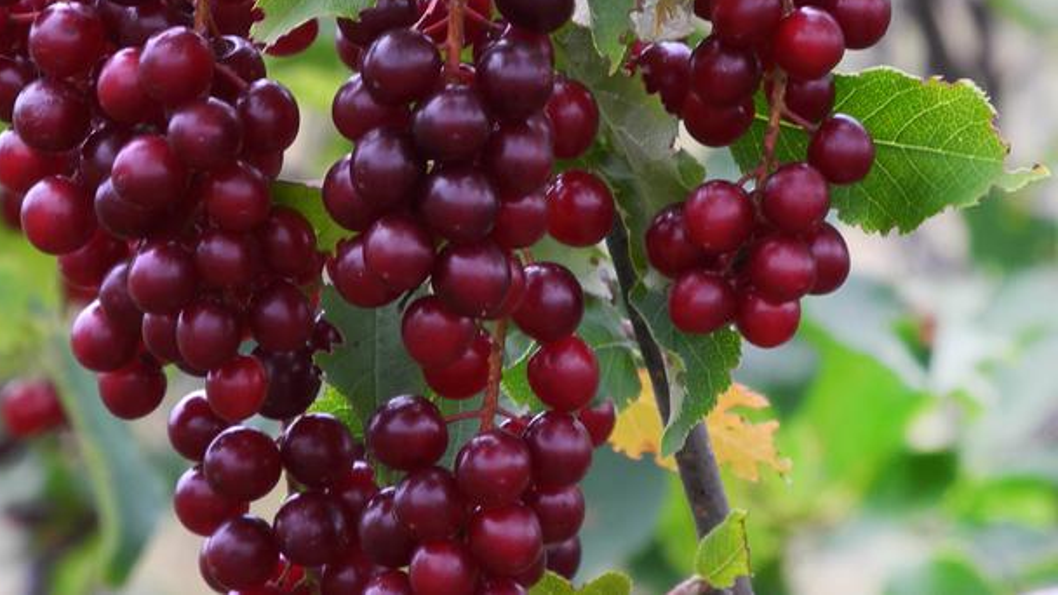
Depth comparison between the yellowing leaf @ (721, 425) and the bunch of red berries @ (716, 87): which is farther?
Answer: The yellowing leaf
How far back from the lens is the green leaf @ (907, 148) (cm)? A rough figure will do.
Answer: About 36 cm
